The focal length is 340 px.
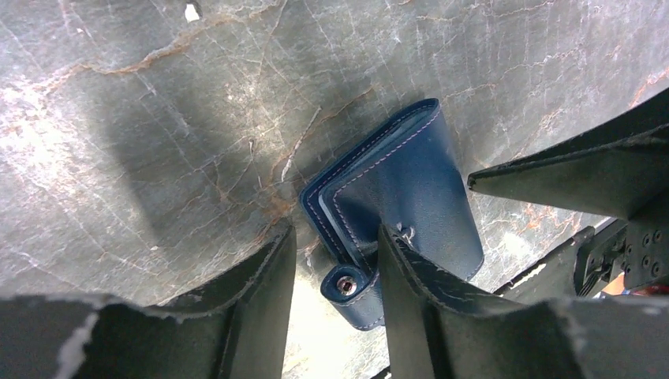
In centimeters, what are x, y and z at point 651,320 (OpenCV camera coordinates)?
(3.0, 1.2, 3.2)

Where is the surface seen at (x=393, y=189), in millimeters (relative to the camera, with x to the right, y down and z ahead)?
(23, -1, 149)

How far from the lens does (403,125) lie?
6.04 inches

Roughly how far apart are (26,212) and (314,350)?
0.456 ft

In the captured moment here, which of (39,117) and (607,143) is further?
(607,143)

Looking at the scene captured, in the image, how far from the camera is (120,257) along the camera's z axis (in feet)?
0.395

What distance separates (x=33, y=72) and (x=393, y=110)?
130 mm

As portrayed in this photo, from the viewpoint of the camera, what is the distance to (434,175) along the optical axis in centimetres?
16.0

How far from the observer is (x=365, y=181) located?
0.469 feet

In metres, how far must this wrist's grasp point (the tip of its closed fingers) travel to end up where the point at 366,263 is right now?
0.019

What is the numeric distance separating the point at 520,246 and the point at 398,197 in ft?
0.532

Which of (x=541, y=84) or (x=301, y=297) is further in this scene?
(x=541, y=84)

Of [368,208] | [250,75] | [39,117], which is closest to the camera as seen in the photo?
[39,117]

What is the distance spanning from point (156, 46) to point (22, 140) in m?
0.047

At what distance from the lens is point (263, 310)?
8.0cm

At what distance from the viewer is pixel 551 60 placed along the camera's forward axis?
21.2cm

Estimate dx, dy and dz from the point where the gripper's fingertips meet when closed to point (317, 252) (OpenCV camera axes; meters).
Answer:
(-0.009, 0.011, 0.014)

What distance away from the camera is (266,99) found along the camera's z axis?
0.426 feet

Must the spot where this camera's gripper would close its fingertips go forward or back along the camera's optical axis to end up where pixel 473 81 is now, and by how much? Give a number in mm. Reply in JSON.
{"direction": "forward", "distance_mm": 33}

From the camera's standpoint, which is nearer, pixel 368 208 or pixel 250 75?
pixel 250 75

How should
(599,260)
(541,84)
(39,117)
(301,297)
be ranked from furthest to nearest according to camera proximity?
(599,260) > (541,84) > (301,297) > (39,117)

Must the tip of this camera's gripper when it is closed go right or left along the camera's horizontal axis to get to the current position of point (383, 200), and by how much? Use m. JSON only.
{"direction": "right", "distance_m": 0.021}

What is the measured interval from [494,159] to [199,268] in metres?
0.177

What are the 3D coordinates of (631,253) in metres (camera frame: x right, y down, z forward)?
(0.139, 0.030, 0.161)

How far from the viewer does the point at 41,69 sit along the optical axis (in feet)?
0.313

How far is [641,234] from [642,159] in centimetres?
4.6

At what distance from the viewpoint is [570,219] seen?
0.957 ft
